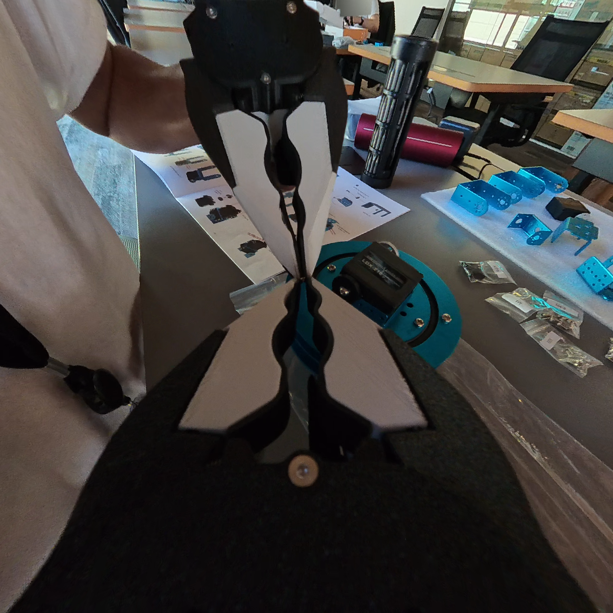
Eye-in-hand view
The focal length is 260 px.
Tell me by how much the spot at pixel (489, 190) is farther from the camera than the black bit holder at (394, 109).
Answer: 56 millimetres
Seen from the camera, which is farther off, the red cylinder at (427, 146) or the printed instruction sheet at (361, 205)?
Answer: the red cylinder
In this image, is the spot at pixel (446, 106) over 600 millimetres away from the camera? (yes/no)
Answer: yes
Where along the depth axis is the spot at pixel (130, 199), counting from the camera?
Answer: 1753 millimetres
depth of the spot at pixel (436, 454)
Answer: 58 millimetres
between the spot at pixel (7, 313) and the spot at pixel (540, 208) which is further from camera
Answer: the spot at pixel (540, 208)
